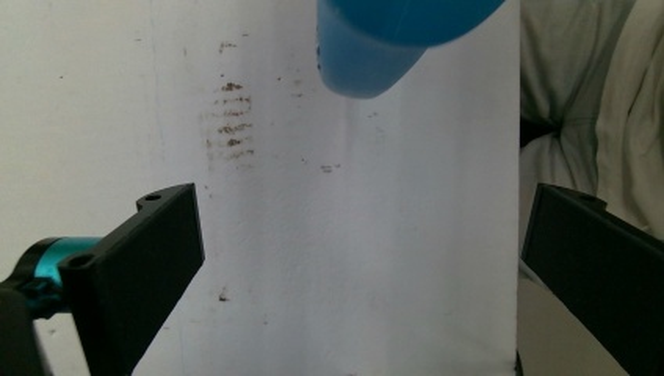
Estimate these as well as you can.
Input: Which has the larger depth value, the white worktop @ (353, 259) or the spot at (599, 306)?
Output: That's the white worktop @ (353, 259).
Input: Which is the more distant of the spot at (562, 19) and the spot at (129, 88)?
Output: The spot at (562, 19) is further away.
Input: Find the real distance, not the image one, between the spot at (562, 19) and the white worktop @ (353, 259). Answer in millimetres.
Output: Estimated: 359 millimeters.
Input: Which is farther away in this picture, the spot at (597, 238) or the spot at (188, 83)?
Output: That would be the spot at (188, 83).
